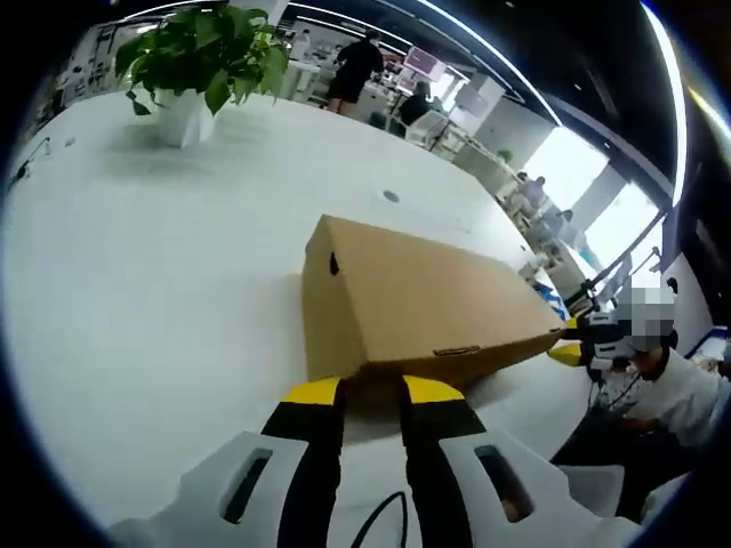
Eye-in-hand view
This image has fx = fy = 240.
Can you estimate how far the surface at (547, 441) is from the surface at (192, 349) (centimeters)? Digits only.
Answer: 53.4
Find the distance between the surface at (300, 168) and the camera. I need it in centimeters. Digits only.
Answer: 42.7
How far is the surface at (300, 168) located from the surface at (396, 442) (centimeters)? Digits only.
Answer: 47.0
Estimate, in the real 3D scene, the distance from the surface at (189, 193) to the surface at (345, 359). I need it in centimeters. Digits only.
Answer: 33.5
